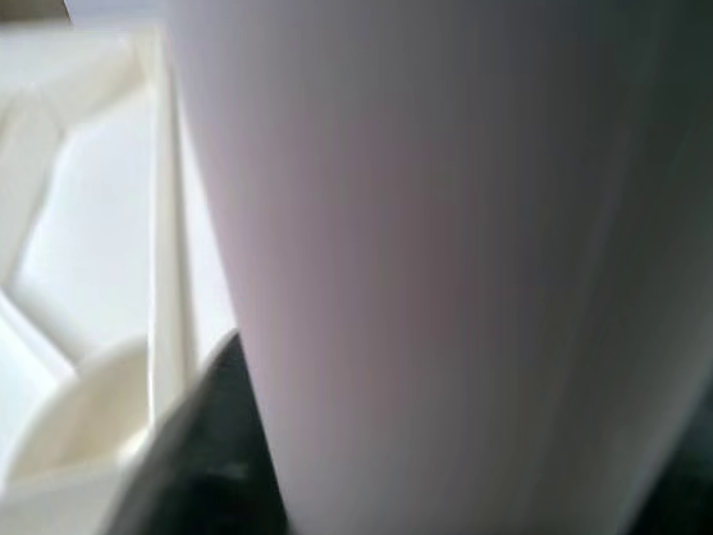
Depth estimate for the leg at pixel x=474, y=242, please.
Somewhere near 1.8 inches.

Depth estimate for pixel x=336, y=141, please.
Somewhere near 1.7 inches.

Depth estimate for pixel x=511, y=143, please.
Somewhere near 1.6 inches.

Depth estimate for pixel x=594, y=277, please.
Somewhere near 1.8 inches.

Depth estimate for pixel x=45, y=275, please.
Somewhere near 7.5 inches.

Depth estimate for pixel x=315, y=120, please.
Somewhere near 1.7 inches.

